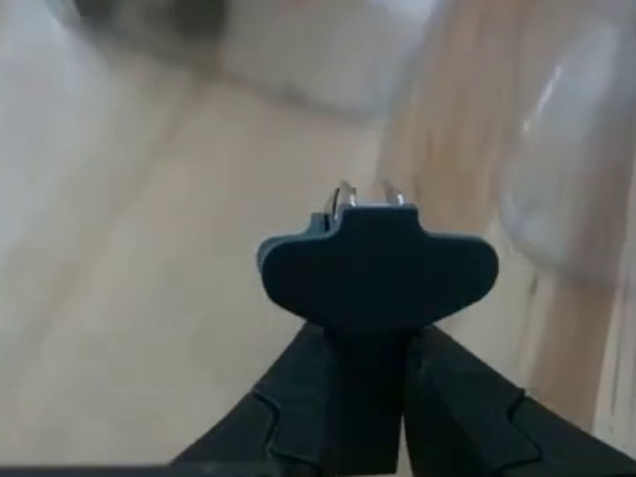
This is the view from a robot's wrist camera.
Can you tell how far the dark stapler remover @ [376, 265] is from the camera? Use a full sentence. The estimated depth of the dark stapler remover @ [376, 265] from the camera is 0.090 metres.
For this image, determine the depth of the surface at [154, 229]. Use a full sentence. The surface at [154, 229] appears at a camera distance of 0.192 metres.
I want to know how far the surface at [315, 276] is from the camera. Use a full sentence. The camera is separated from the surface at [315, 276] by 0.090 metres.
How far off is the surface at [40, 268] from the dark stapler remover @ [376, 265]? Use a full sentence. As the crow flies, the dark stapler remover @ [376, 265] to the surface at [40, 268] is 0.132 metres.
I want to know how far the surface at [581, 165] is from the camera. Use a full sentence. The surface at [581, 165] sits 0.230 metres from the camera.
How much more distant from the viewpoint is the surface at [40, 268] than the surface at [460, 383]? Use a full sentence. From the viewpoint, the surface at [40, 268] is farther than the surface at [460, 383] by approximately 0.102 metres.
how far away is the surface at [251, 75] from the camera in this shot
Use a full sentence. The camera sees the surface at [251, 75] at a depth of 0.235 metres.
